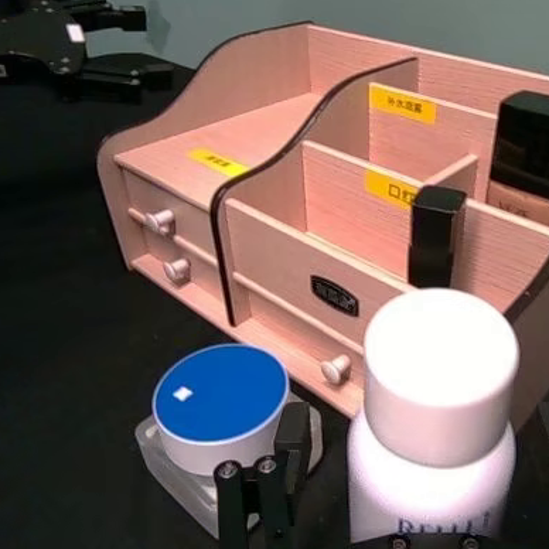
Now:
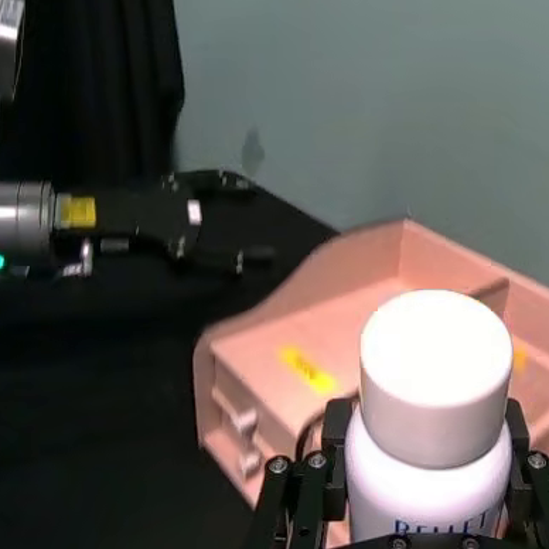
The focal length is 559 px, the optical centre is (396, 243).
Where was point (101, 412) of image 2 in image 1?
[20, 257]
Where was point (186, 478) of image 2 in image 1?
[117, 296]
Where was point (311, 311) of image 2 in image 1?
[222, 122]
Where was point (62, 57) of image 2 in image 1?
out of view
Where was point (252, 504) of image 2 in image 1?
[188, 305]
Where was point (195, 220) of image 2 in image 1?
[78, 40]
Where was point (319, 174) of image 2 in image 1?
[228, 32]
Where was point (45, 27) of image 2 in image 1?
out of view
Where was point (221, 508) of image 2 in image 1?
[157, 313]
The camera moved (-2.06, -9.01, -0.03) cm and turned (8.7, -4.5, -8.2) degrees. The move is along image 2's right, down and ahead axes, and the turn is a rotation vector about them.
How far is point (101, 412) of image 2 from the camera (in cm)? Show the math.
In image 1: (20, 257)
Lens distortion: small
With the camera's turn undone = (20, 257) rotated by (-8.7, 4.5, 8.2) degrees = (74, 291)
Disparity in y = 291 - 412 = -121 px
Pixels from centre = 291 - 243 = 48 px
Depth = (focal length * move down - pixels from centre * move ahead) / disparity = (559 * (-9.01) - 48 * (-0.03)) / (-121) = (-5036.59 - (-1.44)) / (-121) = -5035.15 / (-121) = 41.6 cm
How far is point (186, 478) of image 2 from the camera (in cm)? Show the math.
In image 1: (117, 296)
Lens distortion: small
With the camera's turn undone = (117, 296) rotated by (-8.7, 4.5, 8.2) degrees = (154, 343)
Disparity in y = 343 - 478 = -135 px
Pixels from centre = 343 - 243 = 100 px
Depth = (focal length * move down - pixels from centre * move ahead) / disparity = (559 * (-9.01) - 100 * (-0.03)) / (-135) = (-5036.59 - (-3)) / (-135) = -5033.59 / (-135) = 37.3 cm
